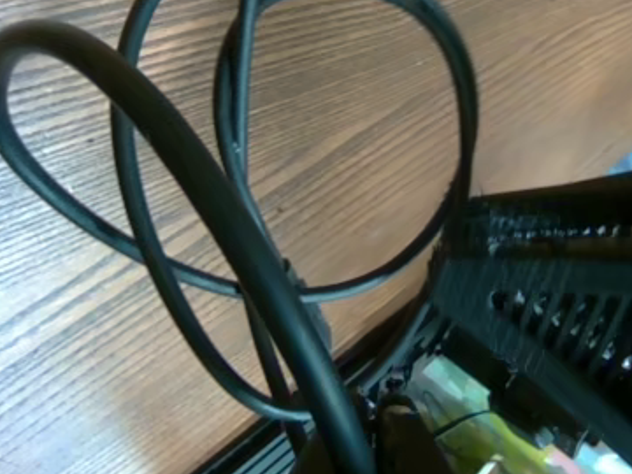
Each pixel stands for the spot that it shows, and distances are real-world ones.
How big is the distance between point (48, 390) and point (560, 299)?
221mm

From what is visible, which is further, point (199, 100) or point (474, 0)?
point (474, 0)

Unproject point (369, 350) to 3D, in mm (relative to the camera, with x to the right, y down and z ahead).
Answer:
(45, 91, 463)

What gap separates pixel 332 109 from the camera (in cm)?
28.7

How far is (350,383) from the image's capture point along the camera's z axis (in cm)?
44.4

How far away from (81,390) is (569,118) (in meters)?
0.47

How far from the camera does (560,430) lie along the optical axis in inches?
14.97

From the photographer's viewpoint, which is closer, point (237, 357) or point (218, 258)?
point (218, 258)

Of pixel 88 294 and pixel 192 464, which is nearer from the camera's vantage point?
pixel 88 294

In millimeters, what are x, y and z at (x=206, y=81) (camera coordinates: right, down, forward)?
(-42, -61, 227)

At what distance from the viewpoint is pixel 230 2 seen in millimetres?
215

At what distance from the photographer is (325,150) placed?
0.30m

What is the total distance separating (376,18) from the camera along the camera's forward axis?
0.27 metres

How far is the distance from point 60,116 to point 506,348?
158mm

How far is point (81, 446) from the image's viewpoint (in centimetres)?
29.2

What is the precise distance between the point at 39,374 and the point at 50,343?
1.6 cm

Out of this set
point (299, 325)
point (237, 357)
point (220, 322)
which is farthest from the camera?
point (237, 357)

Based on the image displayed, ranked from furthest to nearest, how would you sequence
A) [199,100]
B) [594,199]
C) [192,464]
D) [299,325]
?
[192,464] → [199,100] → [594,199] → [299,325]

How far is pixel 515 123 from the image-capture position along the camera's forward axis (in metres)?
0.45

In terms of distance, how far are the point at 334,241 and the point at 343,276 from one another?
0.04 m

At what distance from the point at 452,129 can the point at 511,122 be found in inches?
3.43

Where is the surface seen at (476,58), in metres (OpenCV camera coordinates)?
(0.103, -0.115, 0.353)

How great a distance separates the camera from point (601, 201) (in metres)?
0.15
